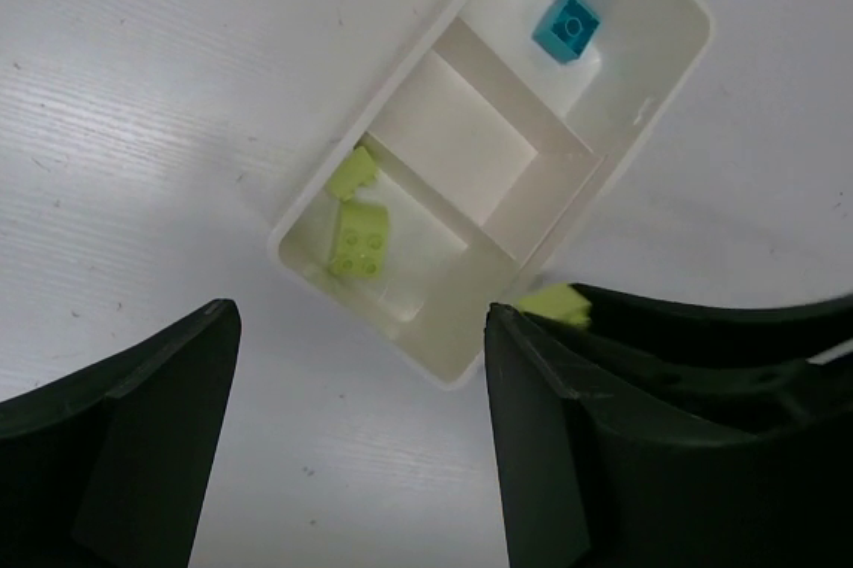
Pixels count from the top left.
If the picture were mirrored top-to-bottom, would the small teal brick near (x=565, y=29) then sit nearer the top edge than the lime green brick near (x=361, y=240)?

no

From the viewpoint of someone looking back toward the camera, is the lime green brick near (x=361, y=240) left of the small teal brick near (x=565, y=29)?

no

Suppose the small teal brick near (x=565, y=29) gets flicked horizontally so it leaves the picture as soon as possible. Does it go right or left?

right

